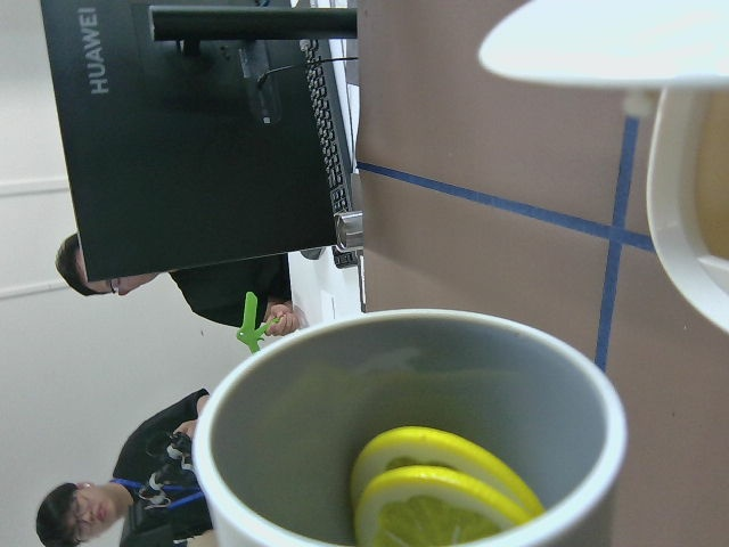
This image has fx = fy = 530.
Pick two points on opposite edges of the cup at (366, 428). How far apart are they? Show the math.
Real span ≈ 10.2 cm
Edge pixels: (197, 428), (625, 428)
Apparent span = 625 - 197 = 428 px
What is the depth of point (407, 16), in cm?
54.3
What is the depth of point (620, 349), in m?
0.375
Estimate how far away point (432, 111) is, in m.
0.532
